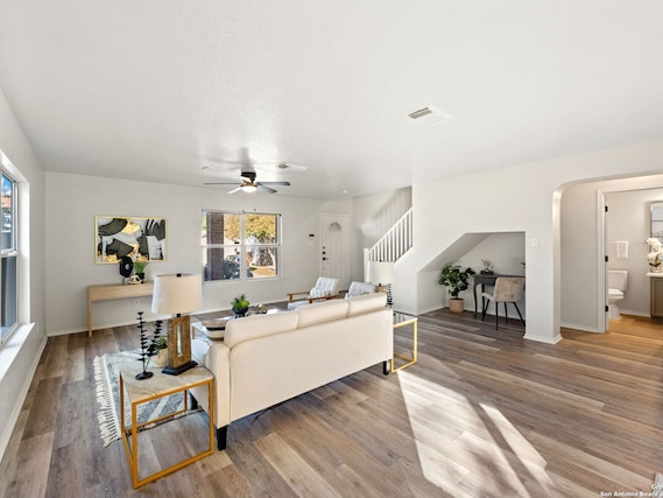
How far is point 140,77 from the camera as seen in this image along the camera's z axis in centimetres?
214

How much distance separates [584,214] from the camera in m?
5.02

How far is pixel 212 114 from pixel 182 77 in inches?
24.5

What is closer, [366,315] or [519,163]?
[366,315]

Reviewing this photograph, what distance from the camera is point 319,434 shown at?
2.39 meters

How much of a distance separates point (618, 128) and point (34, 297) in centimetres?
648

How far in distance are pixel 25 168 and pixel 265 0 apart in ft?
10.7

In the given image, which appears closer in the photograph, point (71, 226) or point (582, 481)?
point (582, 481)

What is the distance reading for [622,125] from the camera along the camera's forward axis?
312cm

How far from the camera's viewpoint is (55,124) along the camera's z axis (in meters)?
2.98

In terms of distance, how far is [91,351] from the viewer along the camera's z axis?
4.15 metres

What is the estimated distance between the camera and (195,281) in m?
2.27

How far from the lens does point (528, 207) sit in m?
4.61

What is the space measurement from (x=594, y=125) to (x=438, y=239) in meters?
2.82

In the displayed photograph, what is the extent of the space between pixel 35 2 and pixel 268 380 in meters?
2.49

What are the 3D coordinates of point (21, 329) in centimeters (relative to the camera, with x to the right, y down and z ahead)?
(-317, 82, 329)

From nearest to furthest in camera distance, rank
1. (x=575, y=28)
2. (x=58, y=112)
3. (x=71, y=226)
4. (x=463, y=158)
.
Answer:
(x=575, y=28) → (x=58, y=112) → (x=463, y=158) → (x=71, y=226)

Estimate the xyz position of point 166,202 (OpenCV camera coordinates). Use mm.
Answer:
(-2993, -844, 5837)

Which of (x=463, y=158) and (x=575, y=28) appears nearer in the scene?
(x=575, y=28)

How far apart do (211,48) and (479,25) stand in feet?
4.76

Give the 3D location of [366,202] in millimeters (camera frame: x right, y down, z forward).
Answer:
(898, -1202, 8379)

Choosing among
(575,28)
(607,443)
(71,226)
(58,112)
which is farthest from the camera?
(71,226)

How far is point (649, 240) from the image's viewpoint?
578 centimetres
